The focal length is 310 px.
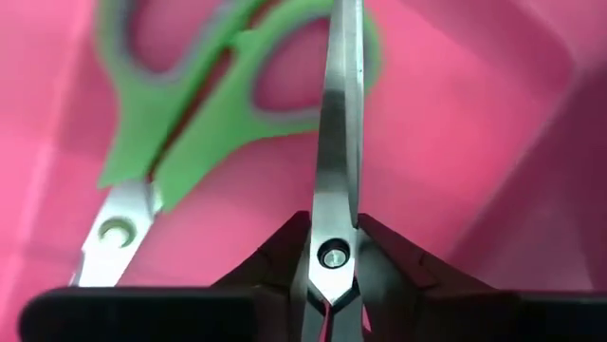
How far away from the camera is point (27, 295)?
0.116m

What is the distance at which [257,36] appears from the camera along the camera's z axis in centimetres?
9.2

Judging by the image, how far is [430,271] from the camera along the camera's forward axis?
0.210 ft

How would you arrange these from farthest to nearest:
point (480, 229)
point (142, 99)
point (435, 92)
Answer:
1. point (480, 229)
2. point (435, 92)
3. point (142, 99)

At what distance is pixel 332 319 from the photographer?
0.319ft

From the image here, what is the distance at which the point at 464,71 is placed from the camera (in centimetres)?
11.5

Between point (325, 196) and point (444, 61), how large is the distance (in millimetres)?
68

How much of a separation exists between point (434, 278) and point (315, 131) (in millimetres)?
63

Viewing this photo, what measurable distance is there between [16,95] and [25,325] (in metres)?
0.088

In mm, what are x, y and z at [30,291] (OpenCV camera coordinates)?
(-103, 45, 115)

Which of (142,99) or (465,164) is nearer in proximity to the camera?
(142,99)

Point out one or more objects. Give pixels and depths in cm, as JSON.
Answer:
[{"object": "pivot screw", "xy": [330, 256], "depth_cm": 9.5}, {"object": "closed blades", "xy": [342, 113], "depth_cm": 9.2}]

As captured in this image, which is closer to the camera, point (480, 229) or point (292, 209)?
point (292, 209)

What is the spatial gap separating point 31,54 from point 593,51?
0.202 metres

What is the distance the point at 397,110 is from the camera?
0.115m

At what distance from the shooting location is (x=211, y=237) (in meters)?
0.119

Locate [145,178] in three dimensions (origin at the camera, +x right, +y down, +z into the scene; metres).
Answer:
(-0.053, 0.002, 0.103)

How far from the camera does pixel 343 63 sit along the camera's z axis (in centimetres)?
9.1
